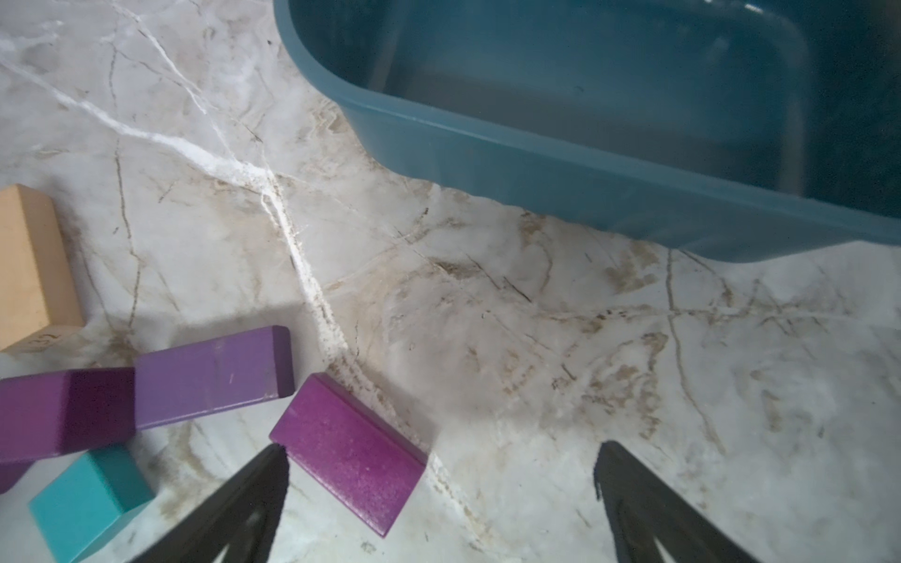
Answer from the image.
Prompt: From the fingertips, how far forward (along the gripper axis) is the teal cube seen at (87, 503)? Give it in centimeters.
Response: 1.3 centimeters

Prompt: wrist cam: the teal cube seen at (87, 503) above or below the jaws' center line, how far
A: up 4.5 centimeters B: down 4.5 centimeters
Response: B

Prompt: lateral offset of the teal cube seen at (87, 503) from the gripper fingers?
A: right 14.5 centimeters B: left 14.5 centimeters
Response: B

Prompt: Would the magenta-toned purple brick seen at (348, 451) remain out ahead of the end effector after it moves 4 centimeters forward?
A: No B: Yes
Response: A

Prompt: so is the magenta-toned purple brick seen at (348, 451) left of the tool tip or what
A: No B: Yes
Response: B

